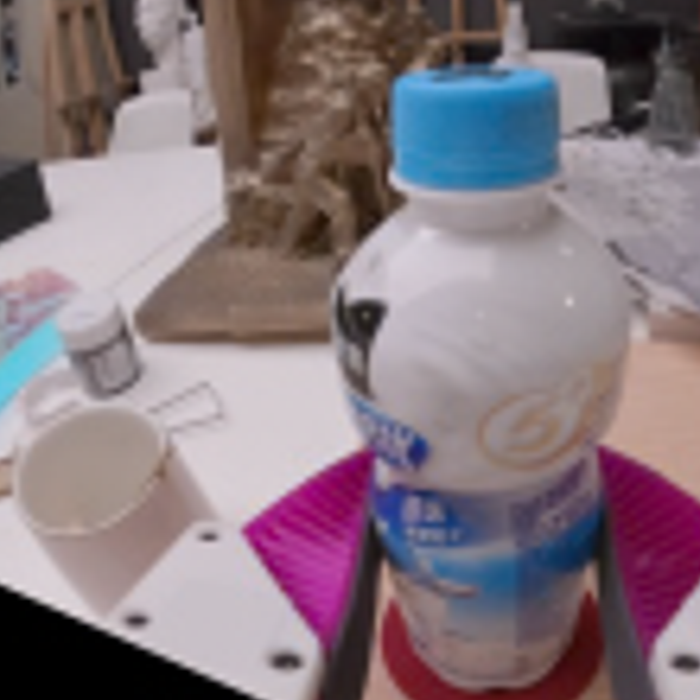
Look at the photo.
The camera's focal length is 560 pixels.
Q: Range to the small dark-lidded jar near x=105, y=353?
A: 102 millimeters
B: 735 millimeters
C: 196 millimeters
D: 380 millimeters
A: D
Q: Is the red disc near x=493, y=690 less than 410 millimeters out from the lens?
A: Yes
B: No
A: A
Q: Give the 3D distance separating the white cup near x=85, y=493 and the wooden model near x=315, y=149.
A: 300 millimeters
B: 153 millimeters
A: A
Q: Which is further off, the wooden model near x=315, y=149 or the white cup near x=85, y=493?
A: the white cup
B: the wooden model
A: B
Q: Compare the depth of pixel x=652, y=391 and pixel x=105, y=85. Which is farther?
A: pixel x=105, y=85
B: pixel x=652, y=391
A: A
